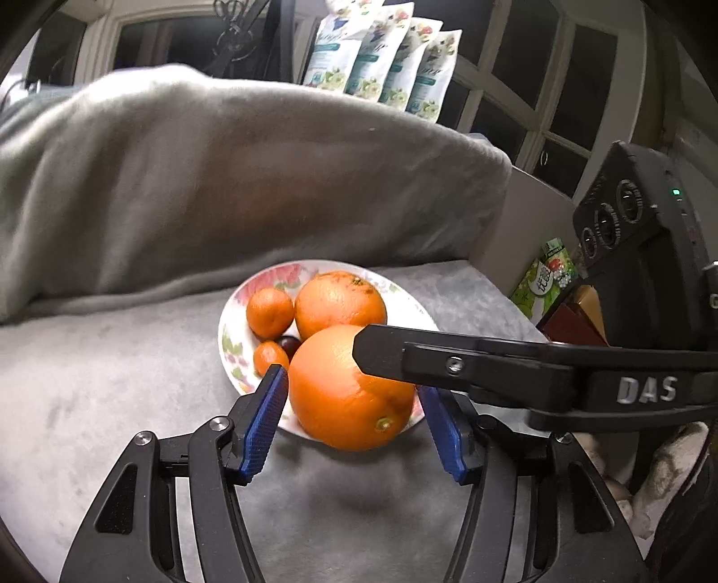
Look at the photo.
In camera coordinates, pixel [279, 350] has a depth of 0.178m.
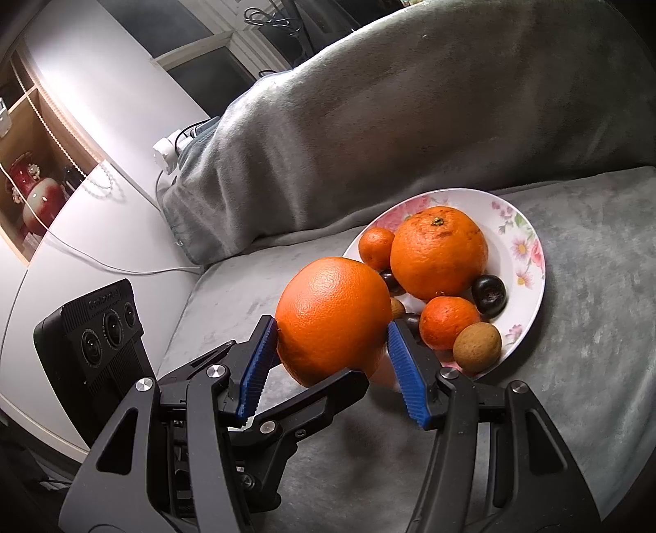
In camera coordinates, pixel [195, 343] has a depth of 0.385m.
